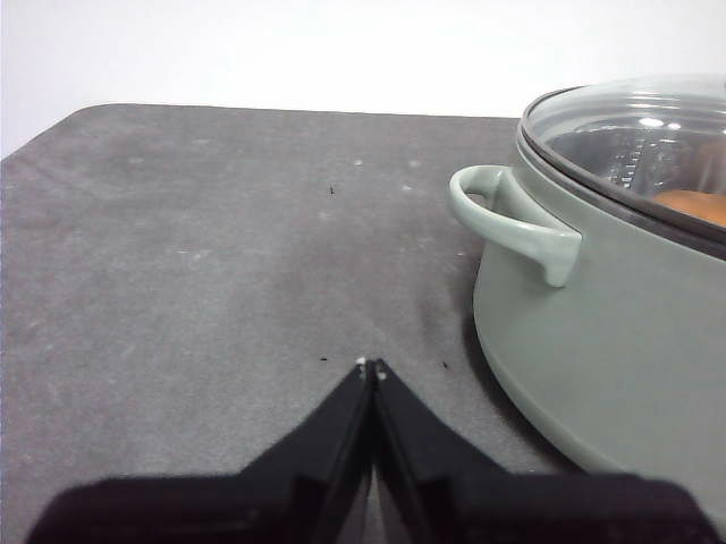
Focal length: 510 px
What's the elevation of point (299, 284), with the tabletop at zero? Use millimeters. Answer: 0
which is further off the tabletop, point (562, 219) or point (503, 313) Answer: point (562, 219)
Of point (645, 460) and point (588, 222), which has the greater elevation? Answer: point (588, 222)
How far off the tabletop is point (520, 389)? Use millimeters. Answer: 27
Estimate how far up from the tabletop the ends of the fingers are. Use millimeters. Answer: 116
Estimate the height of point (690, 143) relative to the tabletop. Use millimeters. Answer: 113
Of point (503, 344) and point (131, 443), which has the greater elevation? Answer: point (503, 344)
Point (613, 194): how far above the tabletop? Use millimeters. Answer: 136
